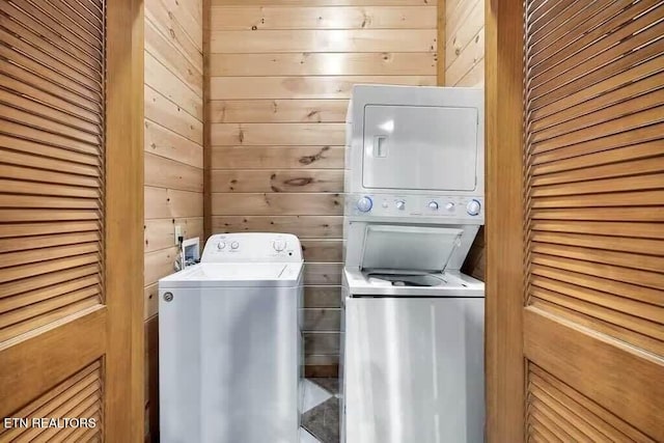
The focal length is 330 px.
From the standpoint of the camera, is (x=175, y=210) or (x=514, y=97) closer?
(x=514, y=97)

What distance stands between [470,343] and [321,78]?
1.96m

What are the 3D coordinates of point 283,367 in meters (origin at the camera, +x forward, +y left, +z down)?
(1.56, 0.23, 0.70)

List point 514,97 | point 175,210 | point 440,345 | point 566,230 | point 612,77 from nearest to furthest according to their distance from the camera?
1. point 612,77
2. point 566,230
3. point 514,97
4. point 440,345
5. point 175,210

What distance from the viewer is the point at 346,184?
2.02 meters

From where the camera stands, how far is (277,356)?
1.56m

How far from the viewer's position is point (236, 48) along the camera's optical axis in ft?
7.81

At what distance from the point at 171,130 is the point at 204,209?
653mm

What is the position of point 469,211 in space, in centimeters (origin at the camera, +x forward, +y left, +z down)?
(166, -70, -5)

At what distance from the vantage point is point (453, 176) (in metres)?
1.67

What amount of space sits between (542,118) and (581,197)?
0.89 ft

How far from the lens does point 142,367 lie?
3.76 feet

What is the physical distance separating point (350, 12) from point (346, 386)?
7.97 feet

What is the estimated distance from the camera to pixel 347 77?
2373 mm

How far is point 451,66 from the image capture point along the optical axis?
2.18 meters

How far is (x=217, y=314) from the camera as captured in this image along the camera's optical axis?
1.55 metres

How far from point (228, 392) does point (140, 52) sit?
146cm

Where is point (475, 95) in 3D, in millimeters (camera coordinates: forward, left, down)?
(1653, -728, -636)

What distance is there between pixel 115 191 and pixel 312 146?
5.02 ft

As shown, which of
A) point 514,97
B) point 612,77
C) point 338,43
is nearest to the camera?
point 612,77

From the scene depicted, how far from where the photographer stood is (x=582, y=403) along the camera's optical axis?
77cm

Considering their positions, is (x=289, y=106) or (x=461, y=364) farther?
(x=289, y=106)
